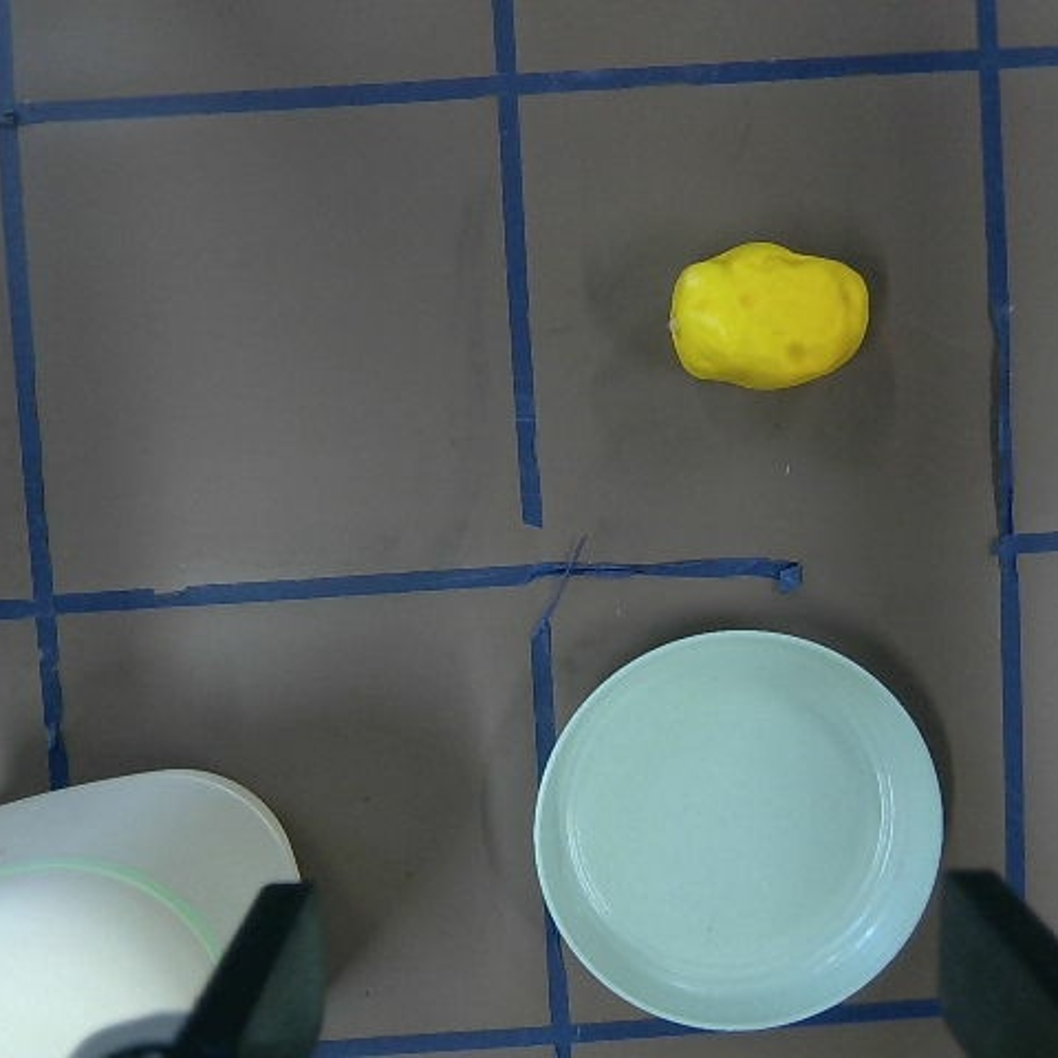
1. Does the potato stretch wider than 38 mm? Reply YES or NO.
YES.
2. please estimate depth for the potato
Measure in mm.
Roughly 451 mm.
